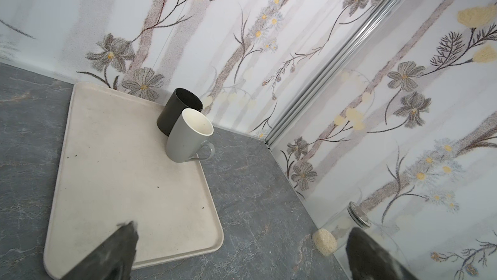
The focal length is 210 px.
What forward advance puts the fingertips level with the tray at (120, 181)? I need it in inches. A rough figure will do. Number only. 9
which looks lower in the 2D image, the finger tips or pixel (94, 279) Pixel (94, 279).
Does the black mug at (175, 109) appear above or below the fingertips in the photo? Above.
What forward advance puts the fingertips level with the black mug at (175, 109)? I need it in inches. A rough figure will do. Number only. 16
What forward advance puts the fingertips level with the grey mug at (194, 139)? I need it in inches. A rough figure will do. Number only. 13
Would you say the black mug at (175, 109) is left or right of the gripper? left
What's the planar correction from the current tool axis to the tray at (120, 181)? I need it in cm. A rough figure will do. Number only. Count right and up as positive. (-21, -18)
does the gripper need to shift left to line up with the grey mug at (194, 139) Yep.
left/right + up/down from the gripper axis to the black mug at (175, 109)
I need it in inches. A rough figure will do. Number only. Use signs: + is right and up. (-6, -5)
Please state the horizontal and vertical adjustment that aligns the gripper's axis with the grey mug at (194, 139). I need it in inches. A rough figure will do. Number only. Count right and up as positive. (-4, -6)
